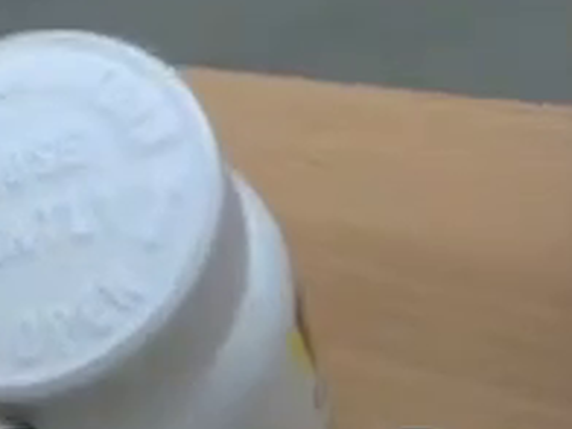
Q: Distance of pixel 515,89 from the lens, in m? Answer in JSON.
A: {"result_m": 1.265}
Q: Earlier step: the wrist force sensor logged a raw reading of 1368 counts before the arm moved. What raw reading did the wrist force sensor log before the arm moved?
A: The wrist force sensor logged 1368 counts.
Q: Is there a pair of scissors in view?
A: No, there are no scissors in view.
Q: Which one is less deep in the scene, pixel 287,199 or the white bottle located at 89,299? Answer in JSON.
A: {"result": "white bottle located at 89,299"}
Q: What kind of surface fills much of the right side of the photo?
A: It is a light brown surface that looks like wood.
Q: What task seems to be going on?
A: Handling a capped bottle
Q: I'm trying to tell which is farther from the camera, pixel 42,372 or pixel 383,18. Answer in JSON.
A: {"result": "pixel 383,18"}
